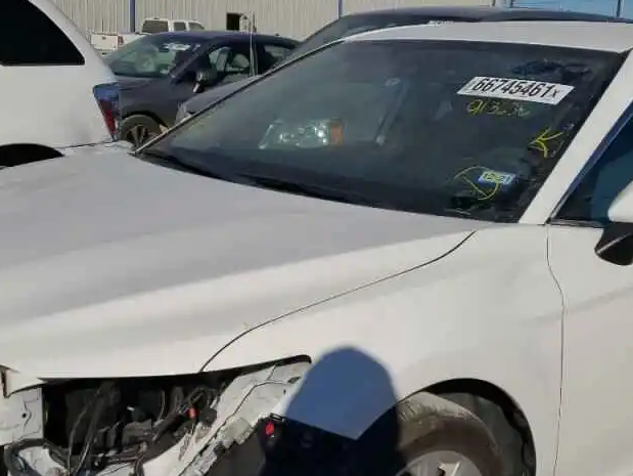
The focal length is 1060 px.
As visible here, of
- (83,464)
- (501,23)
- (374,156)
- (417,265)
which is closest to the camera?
(83,464)

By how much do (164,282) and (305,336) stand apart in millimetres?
347

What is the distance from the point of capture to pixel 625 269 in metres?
3.09

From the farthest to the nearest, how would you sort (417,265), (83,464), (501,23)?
(501,23), (417,265), (83,464)

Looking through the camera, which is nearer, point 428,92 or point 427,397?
point 427,397

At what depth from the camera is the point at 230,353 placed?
2.29 m

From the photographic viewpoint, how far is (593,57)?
347 centimetres

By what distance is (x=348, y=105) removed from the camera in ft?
12.4

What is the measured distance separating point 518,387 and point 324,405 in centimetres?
67

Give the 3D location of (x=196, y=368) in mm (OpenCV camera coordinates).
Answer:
(-255, 277, 2256)

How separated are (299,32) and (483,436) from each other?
35984mm

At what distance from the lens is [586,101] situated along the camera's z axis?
3267 mm

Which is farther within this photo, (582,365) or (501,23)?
(501,23)

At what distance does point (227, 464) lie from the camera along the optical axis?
2.39m

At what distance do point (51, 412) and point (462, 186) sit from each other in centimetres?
139

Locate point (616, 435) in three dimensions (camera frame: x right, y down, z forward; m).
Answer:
(0.91, 0.60, 3.17)

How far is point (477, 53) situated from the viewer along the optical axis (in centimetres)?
372

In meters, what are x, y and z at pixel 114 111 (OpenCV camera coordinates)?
(-1.24, -0.77, 6.64)

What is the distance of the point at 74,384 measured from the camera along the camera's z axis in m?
2.34

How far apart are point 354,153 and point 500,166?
0.51m

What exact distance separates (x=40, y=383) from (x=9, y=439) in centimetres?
13

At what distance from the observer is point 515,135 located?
10.7 feet
